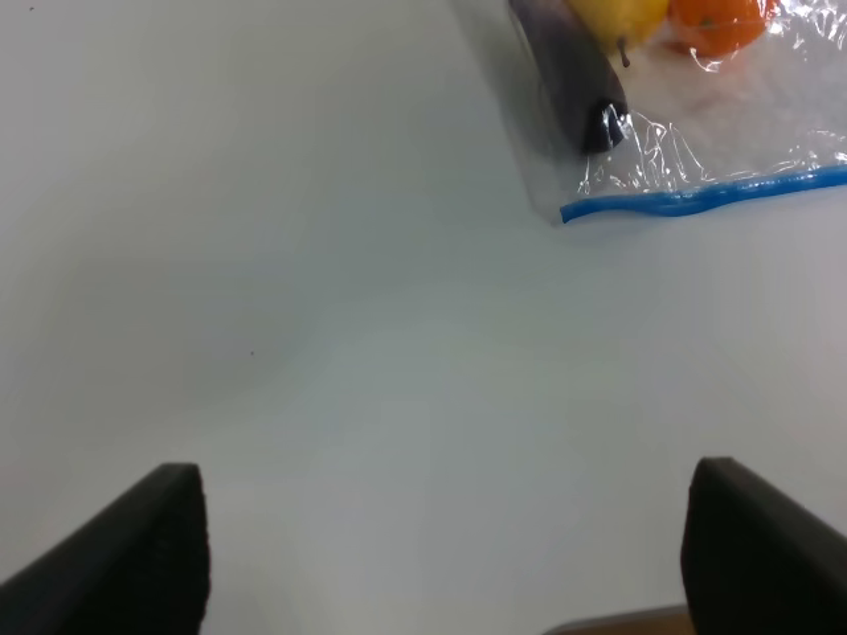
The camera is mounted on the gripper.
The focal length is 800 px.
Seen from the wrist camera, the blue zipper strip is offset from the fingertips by 12.0 centimeters right.
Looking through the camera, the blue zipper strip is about 42.8 centimeters away.
